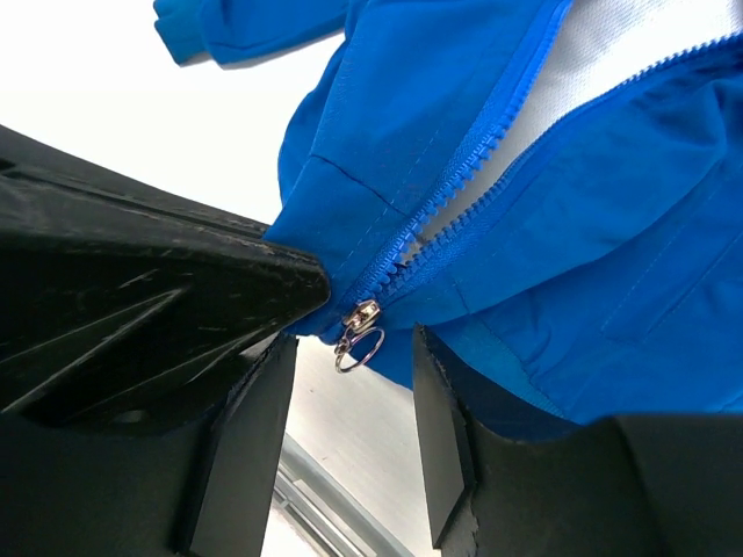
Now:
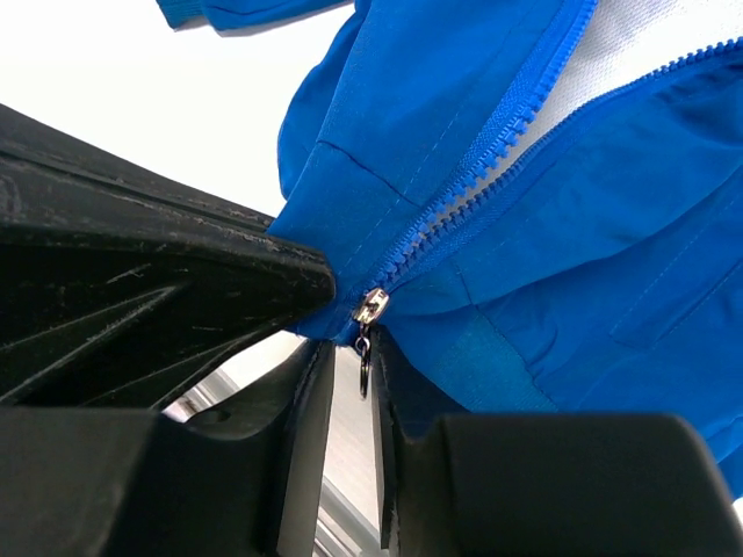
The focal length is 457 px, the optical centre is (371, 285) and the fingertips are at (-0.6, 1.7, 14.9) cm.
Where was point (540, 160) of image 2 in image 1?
[524, 173]
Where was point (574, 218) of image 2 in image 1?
[560, 226]
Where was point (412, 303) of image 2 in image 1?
[411, 316]
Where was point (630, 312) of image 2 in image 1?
[620, 309]
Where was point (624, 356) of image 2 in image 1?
[615, 351]
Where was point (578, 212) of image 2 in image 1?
[564, 220]
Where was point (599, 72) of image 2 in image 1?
[578, 83]
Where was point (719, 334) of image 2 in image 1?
[705, 325]
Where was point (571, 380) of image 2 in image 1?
[566, 377]
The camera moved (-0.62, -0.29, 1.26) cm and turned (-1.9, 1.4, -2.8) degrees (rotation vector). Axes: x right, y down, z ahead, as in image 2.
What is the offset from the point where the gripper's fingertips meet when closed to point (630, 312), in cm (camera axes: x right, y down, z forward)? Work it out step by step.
Match in image 1: (620, 309)
Lens distortion: small
With the camera's turn undone = (620, 309) rotated by (1.9, -1.4, 2.8) degrees = (604, 305)
Parallax in x = 604 - 630 = -26 px
Pixels from centre = 604 - 371 = 233 px
Depth = (focal length * move right - pixels from centre * move ahead) / parallax = (457 * (-0.62) - 233 * 1.26) / (-26) = (-283.34 - 293.58) / (-26) = -576.92 / (-26) = 22.2 cm
Right of the camera ≈ 12.8 cm
Down from the camera ≈ 1.3 cm
From the fingertips = (right, down, depth) - fingertips = (12.8, 1.3, 22.2) - (-0.6, 1.7, 14.9) = (13.4, -0.4, 7.3) cm
Between the fingers? no
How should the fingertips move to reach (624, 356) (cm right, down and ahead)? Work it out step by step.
Match in image 1: (615, 351)
Lens distortion: small
With the camera's turn undone = (615, 351) rotated by (1.9, -1.4, 2.8) degrees = (597, 346)
Parallax in x = 597 - 624 = -27 px
Pixels from centre = 597 - 371 = 226 px
Depth = (focal length * move right - pixels from centre * move ahead) / parallax = (457 * (-0.62) - 226 * 1.26) / (-27) = (-283.34 - 284.76) / (-27) = -568.1 / (-27) = 21.0 cm
Right of the camera = (x - centre x) * depth / focal length = (624 - 371) * 21.0 / 457 = 11.6 cm
Down from the camera = (y - centre y) * depth / focal length = (356 - 285) * 21.0 / 457 = 3.3 cm
From the fingertips = (right, down, depth) - fingertips = (11.6, 3.3, 21.0) - (-0.6, 1.7, 14.9) = (12.2, 1.6, 6.1) cm
Between the fingers? no
